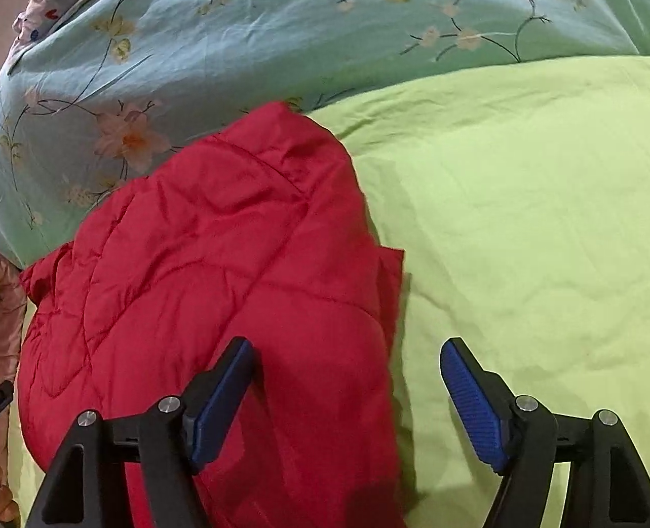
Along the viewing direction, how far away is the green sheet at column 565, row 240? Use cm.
~15.7 centimetres
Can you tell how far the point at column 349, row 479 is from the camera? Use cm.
~9.7 centimetres
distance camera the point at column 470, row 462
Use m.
~0.125 metres
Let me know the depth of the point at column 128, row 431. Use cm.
~6.7 centimetres
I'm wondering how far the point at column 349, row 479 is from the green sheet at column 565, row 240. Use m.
~0.185 metres
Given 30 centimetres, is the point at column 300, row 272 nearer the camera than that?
Yes
